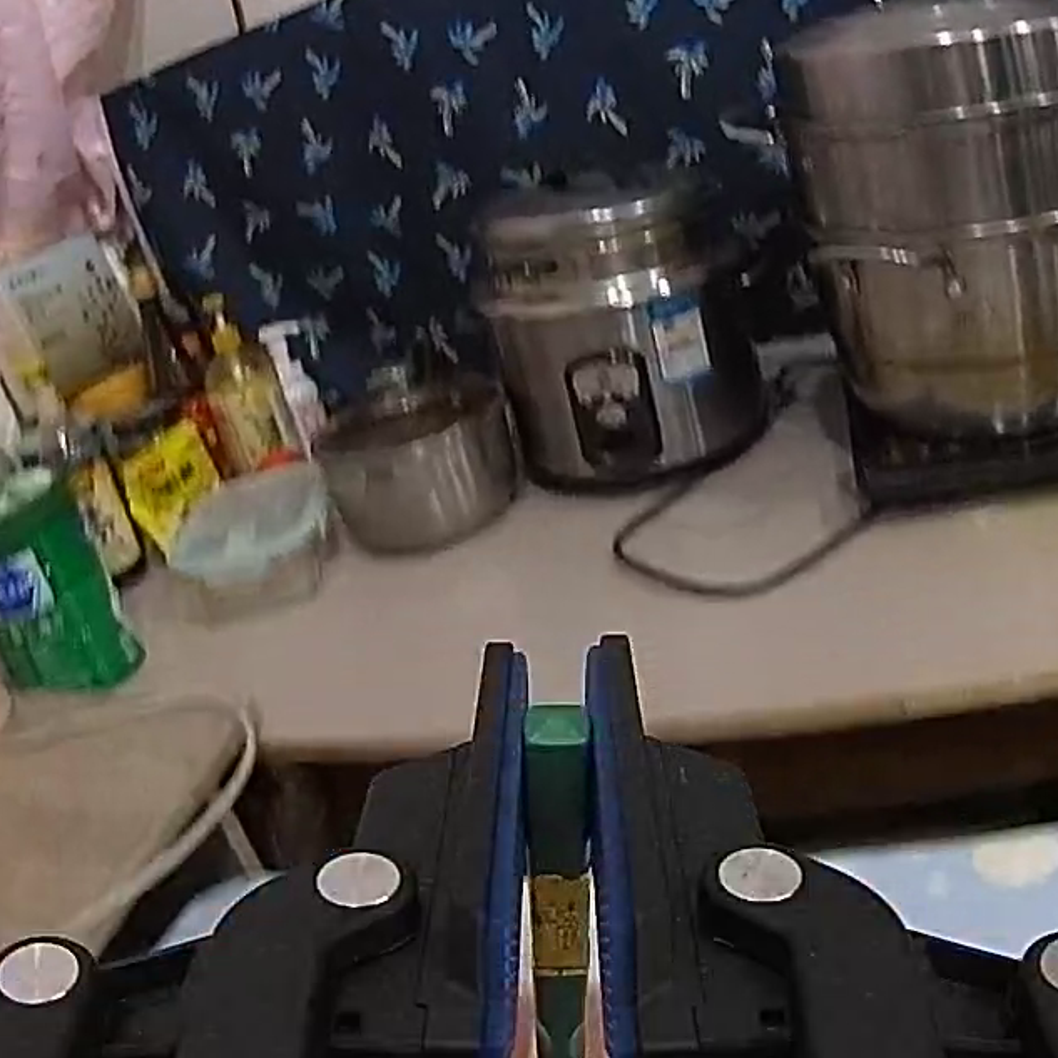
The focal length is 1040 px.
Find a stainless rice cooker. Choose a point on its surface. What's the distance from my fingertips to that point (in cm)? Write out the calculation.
Where the fingertips would meet: pixel (569, 707), depth ≈ 12.9 cm
Stainless rice cooker: pixel (614, 305), depth ≈ 85.9 cm
Forward = object depth - fingertip depth = 85.9 - 12.9 = 73.0 cm
Right of the fingertips ≈ 4.4 cm
Down from the fingertips ≈ -13.4 cm
Straight-line distance = √(forward² + right² + down²) = √(73.0² + 4.4² + (-13.4)²) = 74.3 cm
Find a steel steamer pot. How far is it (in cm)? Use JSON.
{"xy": [956, 131], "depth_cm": 65.4}
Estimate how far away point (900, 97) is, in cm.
66.6
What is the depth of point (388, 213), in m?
1.187
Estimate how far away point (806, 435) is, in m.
0.953
